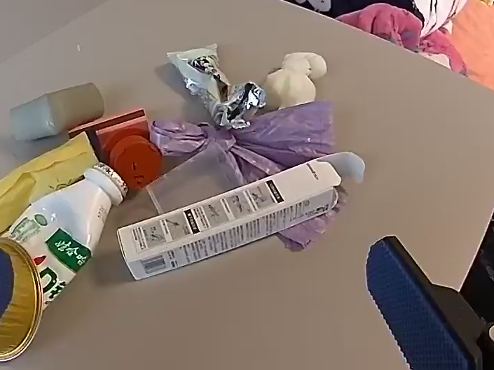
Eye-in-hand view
<question>If you index the photo as a matrix with rows counted from the top, does the silver wrapper sit in an earlier row than the lid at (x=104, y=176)?
1. yes
2. no</question>
<answer>1. yes</answer>
<question>If this image were a map with north pointing up, which of the silver wrapper or the lid would lie further north?
1. the lid
2. the silver wrapper</question>
<answer>2. the silver wrapper</answer>
<question>If the lid were shoved to the right across the picture, would it head toward the edge or the middle?
1. the middle
2. the edge</question>
<answer>1. the middle</answer>
<question>In a photo editor, should I drag the lid right or left to bring it horizontally closer to the silver wrapper?
1. left
2. right</question>
<answer>2. right</answer>
